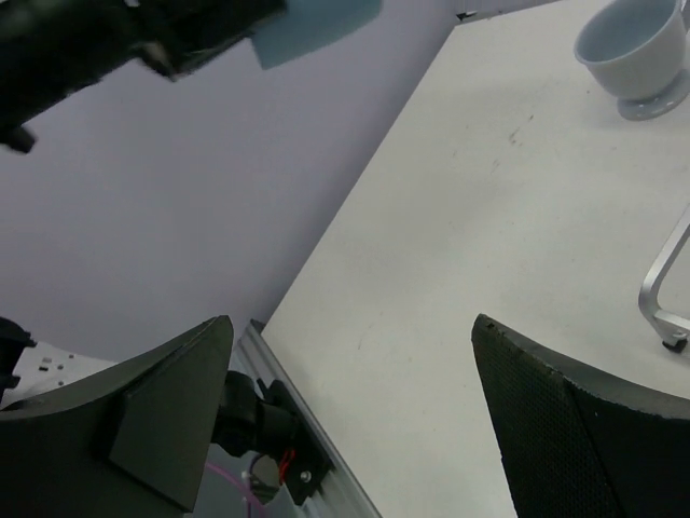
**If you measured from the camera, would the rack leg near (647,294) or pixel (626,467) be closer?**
Pretty sure it's pixel (626,467).

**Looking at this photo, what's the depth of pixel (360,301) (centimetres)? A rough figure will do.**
Depth: 63 cm.

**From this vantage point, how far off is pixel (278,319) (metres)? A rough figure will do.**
The depth is 0.78 m.

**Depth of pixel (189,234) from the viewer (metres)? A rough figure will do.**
Looks like 0.73 m.

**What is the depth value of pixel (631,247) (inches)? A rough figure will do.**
It's roughly 15 in from the lens.

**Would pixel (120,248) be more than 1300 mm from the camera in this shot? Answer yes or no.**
No

